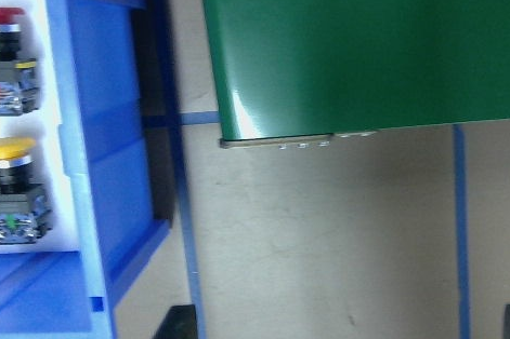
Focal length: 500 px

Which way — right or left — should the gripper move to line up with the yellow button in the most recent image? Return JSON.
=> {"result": "left"}
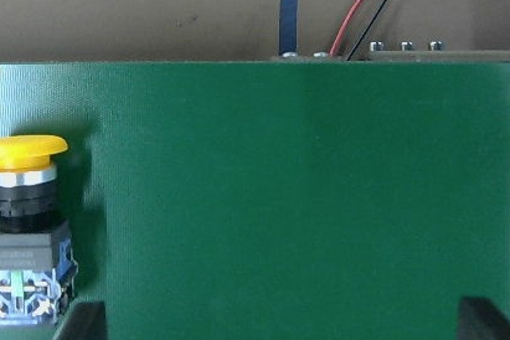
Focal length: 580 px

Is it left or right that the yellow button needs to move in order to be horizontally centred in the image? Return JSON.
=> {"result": "right"}
